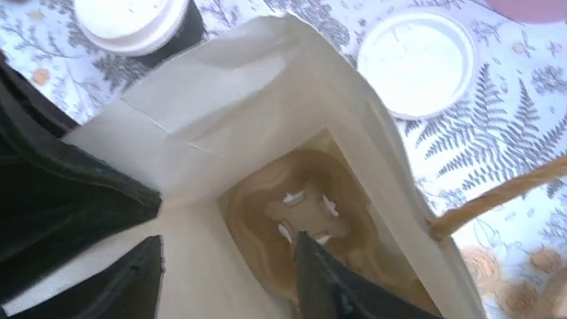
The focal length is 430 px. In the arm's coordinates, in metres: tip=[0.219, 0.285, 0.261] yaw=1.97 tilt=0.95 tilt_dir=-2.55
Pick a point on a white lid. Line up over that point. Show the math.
White lid: pixel (418, 54)
Where the gripper would land: (301, 226)
Error right in the picture ≈ 0.100 m
Error up in the picture ≈ 0.144 m
Picture right, in the arm's axes = (cos(yaw), sin(yaw)) = (cos(1.97), sin(1.97)) = (-0.389, 0.921)
Picture up, in the arm's axes = (-sin(yaw), cos(yaw)) = (-0.921, -0.389)
Move = error right × picture right + error up × picture up = 0.100 × (-0.389, 0.921) + 0.144 × (-0.921, -0.389) = (-0.172, 0.036) m
New position = tip + move = (0.219, 0.285) + (-0.172, 0.036) = (0.047, 0.321) m
Distance to move = √((-0.172)² + 0.036²) = 0.176 m
Lined up before the move (within 0.02 m)? 0.176 ≥ 0.02, so no
